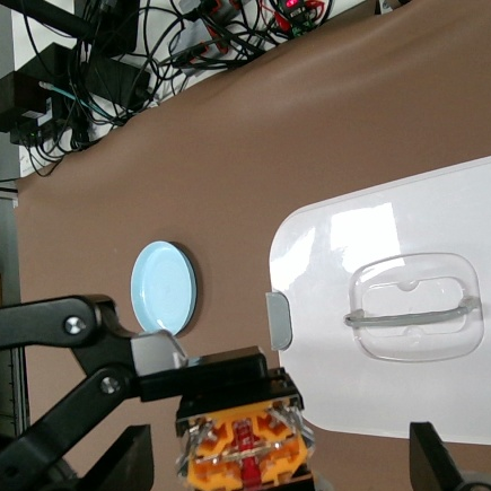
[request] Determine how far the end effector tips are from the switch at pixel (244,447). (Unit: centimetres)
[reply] Approx. 5 cm
